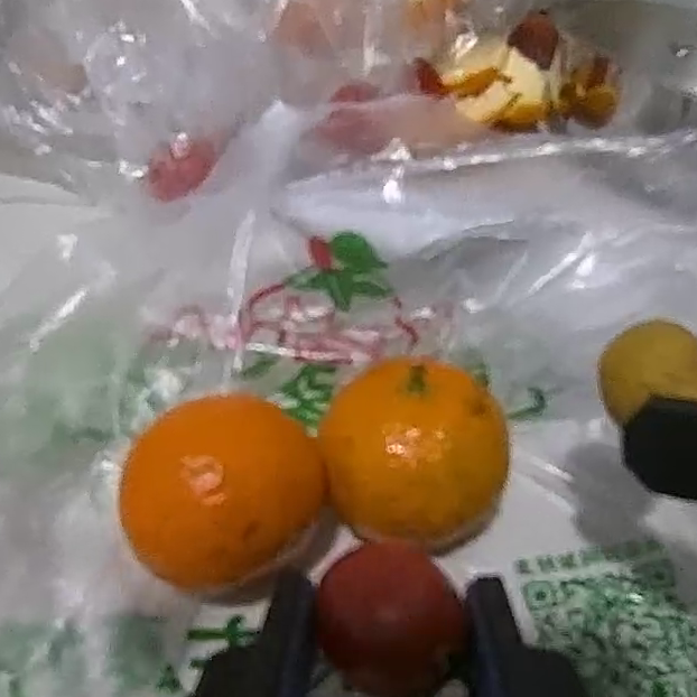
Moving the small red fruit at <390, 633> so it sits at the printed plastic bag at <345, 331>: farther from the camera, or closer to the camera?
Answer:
farther
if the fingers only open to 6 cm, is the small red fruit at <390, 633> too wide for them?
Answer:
no
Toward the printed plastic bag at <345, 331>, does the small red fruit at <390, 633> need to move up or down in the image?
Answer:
up
